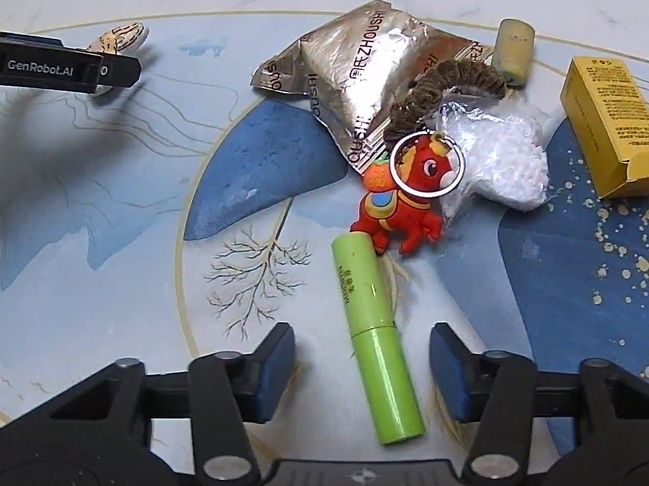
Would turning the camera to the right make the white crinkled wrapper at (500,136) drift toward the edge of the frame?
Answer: No.
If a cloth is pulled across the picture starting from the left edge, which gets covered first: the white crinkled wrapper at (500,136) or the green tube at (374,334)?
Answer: The green tube.
